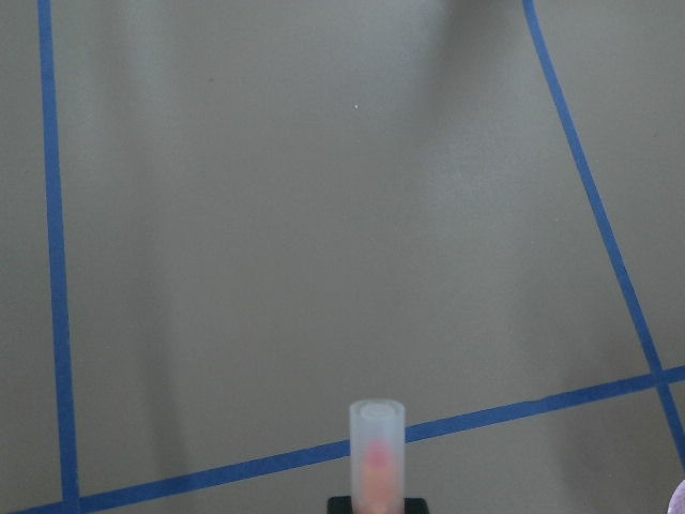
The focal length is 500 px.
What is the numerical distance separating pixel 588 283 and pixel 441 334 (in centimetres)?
12.2

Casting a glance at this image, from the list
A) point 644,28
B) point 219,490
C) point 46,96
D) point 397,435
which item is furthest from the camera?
point 644,28

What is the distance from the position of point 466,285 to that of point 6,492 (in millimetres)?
326

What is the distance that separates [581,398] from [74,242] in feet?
1.218

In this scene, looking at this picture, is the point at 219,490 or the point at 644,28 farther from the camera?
the point at 644,28

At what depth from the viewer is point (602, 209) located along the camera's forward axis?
390mm

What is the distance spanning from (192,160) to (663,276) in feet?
1.209

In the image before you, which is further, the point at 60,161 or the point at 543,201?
the point at 543,201

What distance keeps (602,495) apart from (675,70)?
36.0cm

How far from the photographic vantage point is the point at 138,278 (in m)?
0.342

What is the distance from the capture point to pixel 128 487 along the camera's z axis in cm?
30.8

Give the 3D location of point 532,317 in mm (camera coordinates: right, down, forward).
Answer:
(138, 43, 362)

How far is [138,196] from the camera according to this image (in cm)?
35.8

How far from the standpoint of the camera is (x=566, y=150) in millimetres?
401

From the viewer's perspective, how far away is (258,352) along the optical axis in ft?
1.106

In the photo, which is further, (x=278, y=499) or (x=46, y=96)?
(x=46, y=96)

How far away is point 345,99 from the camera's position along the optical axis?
0.395m

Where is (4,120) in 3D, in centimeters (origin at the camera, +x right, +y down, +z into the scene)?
(-24.8, -10.2, 36.3)

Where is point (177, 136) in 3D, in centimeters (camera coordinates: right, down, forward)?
(-12.4, -9.2, 37.3)

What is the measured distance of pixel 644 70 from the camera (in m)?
0.430

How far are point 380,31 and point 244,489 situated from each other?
1.190 ft

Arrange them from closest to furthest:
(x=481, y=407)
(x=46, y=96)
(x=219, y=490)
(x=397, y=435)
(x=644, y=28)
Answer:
(x=397, y=435), (x=219, y=490), (x=481, y=407), (x=46, y=96), (x=644, y=28)

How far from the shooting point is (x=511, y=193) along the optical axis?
387 millimetres
